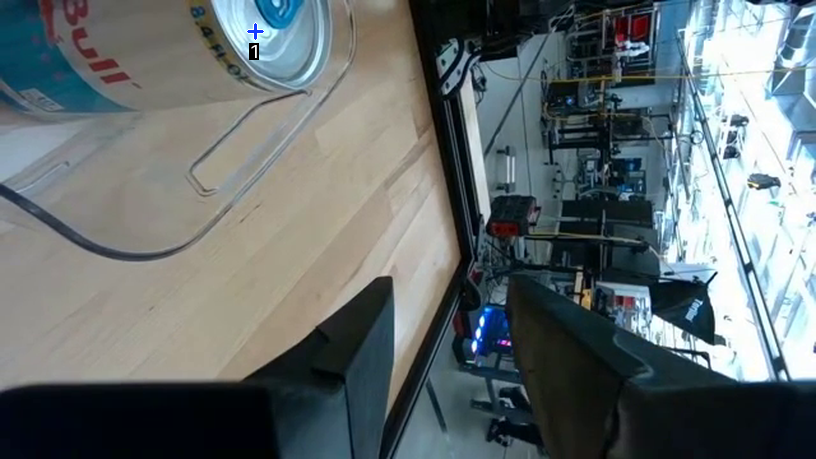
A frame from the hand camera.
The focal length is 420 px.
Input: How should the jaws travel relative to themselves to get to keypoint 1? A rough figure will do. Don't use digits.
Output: left fifty-five millimetres, up sixty-eight millimetres, forward forty-one millimetres
